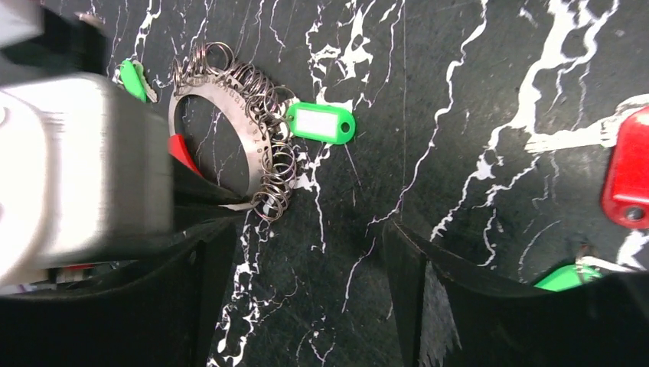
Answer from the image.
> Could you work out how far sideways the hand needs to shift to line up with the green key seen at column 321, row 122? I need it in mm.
6mm to the right
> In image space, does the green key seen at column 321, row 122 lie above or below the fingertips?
above
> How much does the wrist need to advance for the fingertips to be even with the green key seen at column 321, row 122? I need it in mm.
74mm
